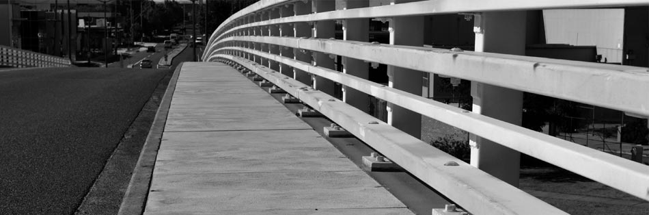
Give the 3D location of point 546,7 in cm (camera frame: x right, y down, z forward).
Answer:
(77, -35, 320)

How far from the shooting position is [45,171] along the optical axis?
619cm

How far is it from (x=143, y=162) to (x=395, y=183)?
1791 mm

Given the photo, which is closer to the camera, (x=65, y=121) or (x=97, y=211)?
(x=97, y=211)

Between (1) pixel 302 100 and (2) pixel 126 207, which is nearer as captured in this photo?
(2) pixel 126 207

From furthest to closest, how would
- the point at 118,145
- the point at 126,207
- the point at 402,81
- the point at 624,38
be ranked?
the point at 624,38 > the point at 118,145 > the point at 402,81 > the point at 126,207

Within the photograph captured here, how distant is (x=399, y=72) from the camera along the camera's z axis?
568 centimetres

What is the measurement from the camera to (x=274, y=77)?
11.1 meters

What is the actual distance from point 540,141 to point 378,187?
1.97m

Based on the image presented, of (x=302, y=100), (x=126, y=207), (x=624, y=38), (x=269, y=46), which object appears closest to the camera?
(x=126, y=207)

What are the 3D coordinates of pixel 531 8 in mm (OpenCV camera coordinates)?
(760, -362, 3371)

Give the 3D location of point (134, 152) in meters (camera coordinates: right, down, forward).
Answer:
(-1.45, 0.34, 7.00)

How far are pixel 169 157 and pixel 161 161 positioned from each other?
0.14 meters

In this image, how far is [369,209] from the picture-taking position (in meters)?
4.63

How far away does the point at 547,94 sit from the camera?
314 centimetres

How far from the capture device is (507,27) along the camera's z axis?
4.04 metres

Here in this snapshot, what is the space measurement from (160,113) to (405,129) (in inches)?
156

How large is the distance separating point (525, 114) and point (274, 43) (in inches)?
2028

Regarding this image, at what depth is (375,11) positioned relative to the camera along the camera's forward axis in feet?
19.6

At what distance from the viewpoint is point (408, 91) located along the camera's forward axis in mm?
5719

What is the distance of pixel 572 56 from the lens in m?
59.8

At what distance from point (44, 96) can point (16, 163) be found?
6.72 metres
